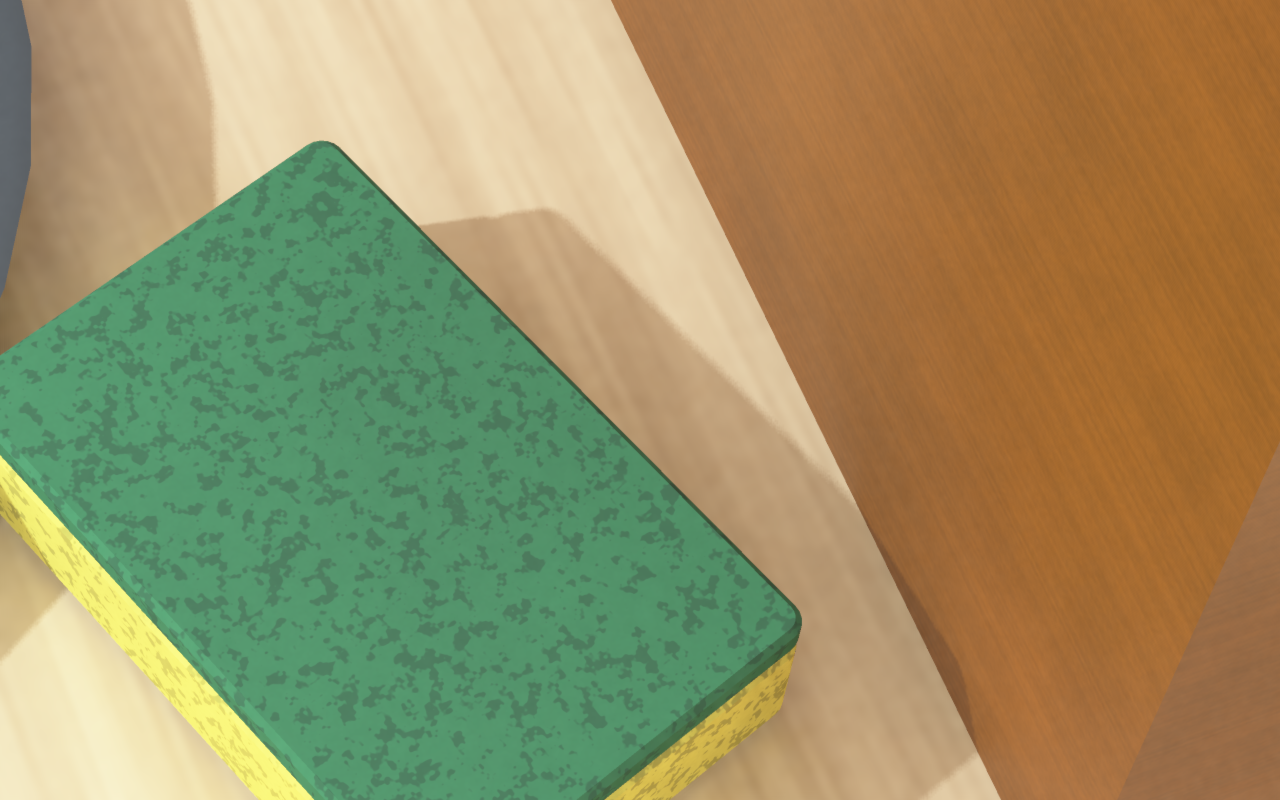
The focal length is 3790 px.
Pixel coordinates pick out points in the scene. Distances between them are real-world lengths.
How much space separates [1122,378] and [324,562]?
125 millimetres

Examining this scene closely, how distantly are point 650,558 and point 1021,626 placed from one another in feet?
0.17

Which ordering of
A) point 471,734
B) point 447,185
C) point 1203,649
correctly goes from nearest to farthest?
point 1203,649 < point 471,734 < point 447,185

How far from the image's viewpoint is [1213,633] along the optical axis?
45.3 centimetres

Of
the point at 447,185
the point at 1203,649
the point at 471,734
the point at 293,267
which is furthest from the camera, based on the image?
the point at 447,185

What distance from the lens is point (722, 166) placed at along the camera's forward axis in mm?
572

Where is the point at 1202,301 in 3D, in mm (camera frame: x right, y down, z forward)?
(62, -11, 418)

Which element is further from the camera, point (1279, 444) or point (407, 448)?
point (407, 448)

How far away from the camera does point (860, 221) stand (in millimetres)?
519

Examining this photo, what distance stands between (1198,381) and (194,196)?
0.666 feet

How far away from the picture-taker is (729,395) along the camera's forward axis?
568 mm

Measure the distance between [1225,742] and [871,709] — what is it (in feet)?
0.22

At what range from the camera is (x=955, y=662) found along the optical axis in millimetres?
539

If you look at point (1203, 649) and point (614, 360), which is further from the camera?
point (614, 360)

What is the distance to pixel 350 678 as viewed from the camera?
20.05 inches

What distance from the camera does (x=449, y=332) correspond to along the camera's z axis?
1.762 ft

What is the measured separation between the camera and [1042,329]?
1.530ft

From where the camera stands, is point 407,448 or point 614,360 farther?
point 614,360

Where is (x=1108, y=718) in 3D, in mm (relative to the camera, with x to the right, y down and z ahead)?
(60, 41, 486)

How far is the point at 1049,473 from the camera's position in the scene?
18.88 inches

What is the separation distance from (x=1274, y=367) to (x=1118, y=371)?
44 mm

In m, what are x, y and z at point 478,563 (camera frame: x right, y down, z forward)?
(-0.022, 0.022, 0.519)

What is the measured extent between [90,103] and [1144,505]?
8.07 inches
